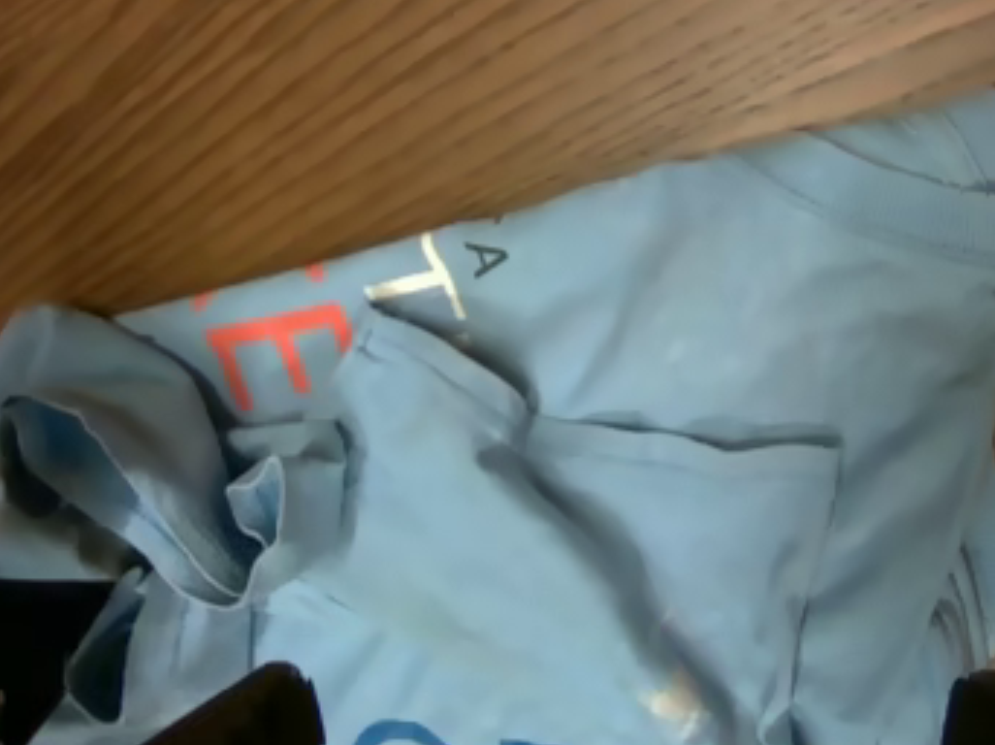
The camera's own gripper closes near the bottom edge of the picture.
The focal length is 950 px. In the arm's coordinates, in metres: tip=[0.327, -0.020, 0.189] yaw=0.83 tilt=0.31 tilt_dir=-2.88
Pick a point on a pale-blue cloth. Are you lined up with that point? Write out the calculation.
Pale-blue cloth: pixel (542, 467)
Spot straight below the gripper: (800, 332)
Gap right in the picture ~ -0.079 m
Gap up in the picture ~ -0.049 m
Picture right, in the arm's axes = (cos(yaw), sin(yaw)) = (cos(0.83), sin(0.83)) = (0.675, 0.738)
Picture up, in the arm's axes = (-sin(yaw), cos(yaw)) = (-0.738, 0.675)
Move = gap right * picture right + gap up * picture up = -0.079 * (0.675, 0.738) + (-0.049) * (-0.738, 0.675) = (-0.017, -0.091) m
New position = tip + move = (0.327, -0.020) + (-0.017, -0.091) = (0.310, -0.111) m
Length of the move = sqrt((-0.017)**2 + (-0.091)**2) = 0.093 m
Lined up (within 0.02 m)? 0.093 >= 0.02, so no
